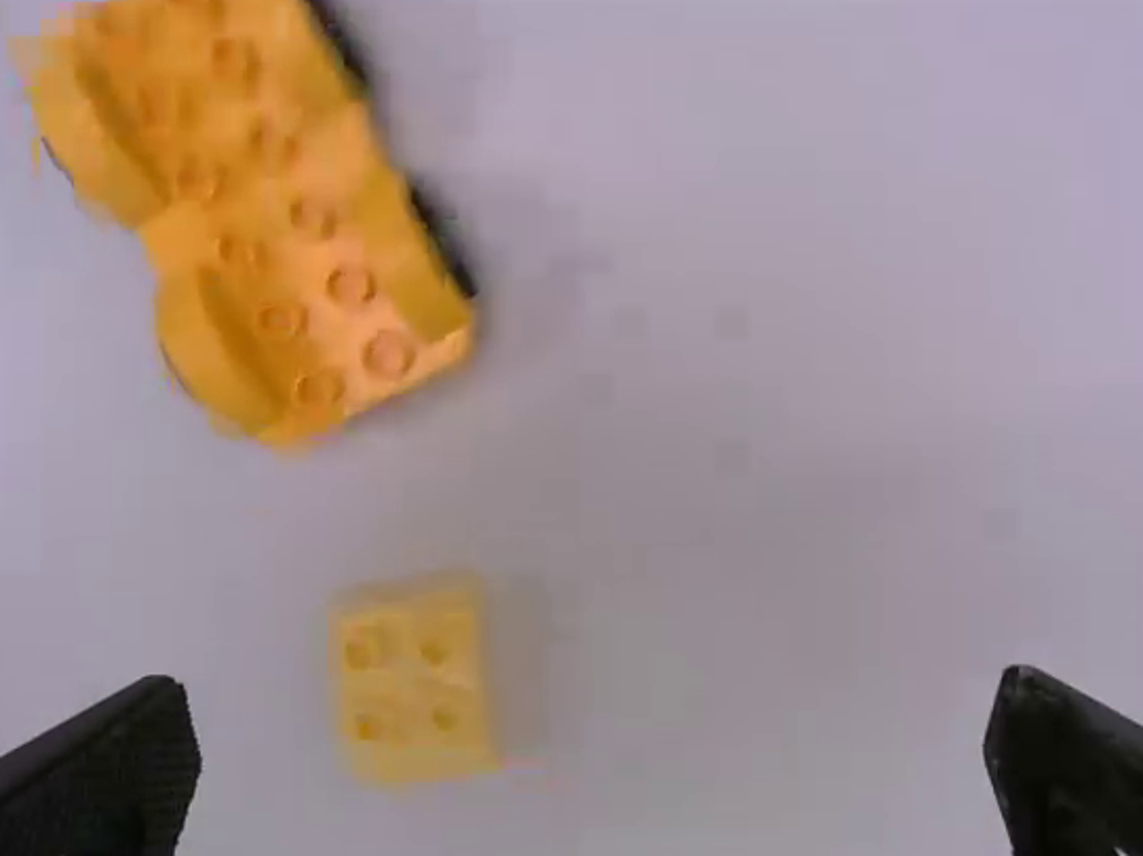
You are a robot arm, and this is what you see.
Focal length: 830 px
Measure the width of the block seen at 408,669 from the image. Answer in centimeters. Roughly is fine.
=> about 3 cm
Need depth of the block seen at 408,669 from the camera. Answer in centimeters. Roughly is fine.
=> about 17 cm
